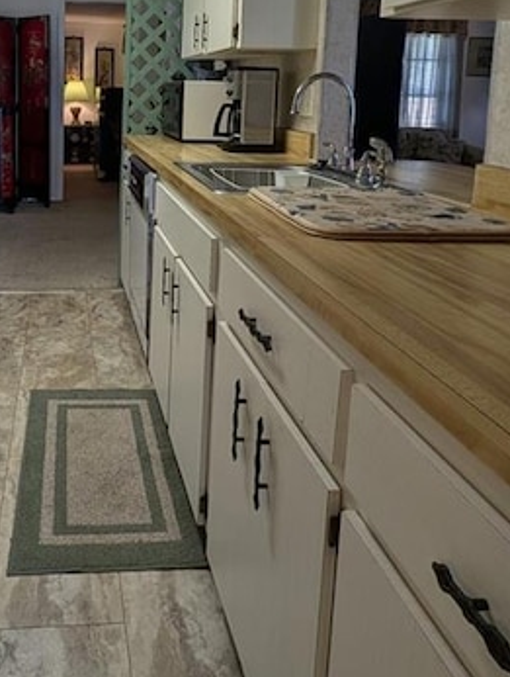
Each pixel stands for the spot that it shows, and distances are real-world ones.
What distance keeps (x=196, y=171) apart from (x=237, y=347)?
87 cm

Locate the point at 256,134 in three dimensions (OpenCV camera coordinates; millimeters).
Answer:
(6, -873, 2474)

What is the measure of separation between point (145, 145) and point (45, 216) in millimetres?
2870

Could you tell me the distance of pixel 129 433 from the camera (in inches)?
87.0

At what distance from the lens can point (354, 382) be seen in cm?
85

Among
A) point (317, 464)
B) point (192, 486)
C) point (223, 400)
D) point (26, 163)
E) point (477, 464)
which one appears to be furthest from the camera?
point (26, 163)

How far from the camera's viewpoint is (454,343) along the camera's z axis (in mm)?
735

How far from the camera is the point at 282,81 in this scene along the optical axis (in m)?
2.62

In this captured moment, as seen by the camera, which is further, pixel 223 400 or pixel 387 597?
pixel 223 400

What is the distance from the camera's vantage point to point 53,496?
6.17 feet

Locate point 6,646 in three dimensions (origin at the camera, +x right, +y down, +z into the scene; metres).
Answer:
(-0.55, 0.62, 1.44)

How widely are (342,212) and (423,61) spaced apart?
1.56 metres

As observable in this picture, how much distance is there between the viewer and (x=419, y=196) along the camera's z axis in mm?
1541

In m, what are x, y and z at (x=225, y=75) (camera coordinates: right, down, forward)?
(-0.13, -1.23, 2.65)

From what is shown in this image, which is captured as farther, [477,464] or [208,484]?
[208,484]

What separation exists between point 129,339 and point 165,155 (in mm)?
971

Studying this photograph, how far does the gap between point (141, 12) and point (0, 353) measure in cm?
205

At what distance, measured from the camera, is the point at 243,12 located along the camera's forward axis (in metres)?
2.10

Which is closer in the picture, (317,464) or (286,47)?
(317,464)

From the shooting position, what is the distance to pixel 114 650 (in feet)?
4.89

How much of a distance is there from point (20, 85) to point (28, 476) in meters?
4.41

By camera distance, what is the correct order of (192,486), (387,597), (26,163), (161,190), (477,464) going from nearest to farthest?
(477,464), (387,597), (192,486), (161,190), (26,163)

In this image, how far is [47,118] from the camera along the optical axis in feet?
17.2
